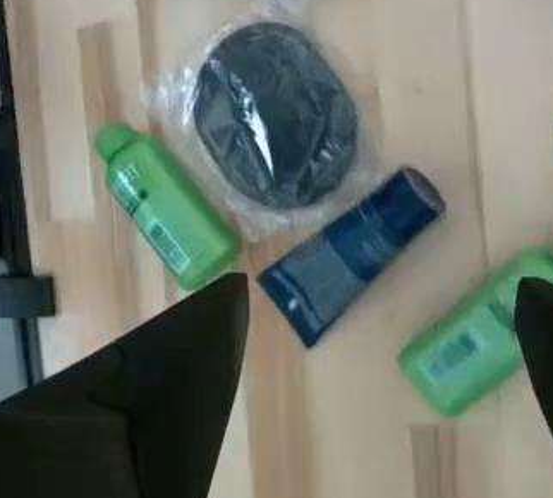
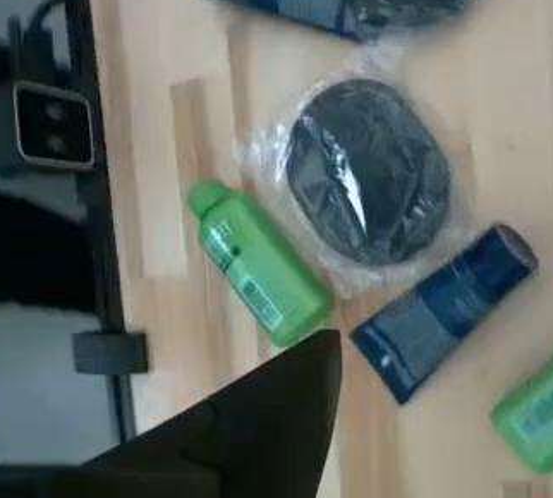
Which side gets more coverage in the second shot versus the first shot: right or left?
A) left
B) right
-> A
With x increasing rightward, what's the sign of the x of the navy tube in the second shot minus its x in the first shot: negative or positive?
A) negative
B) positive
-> B
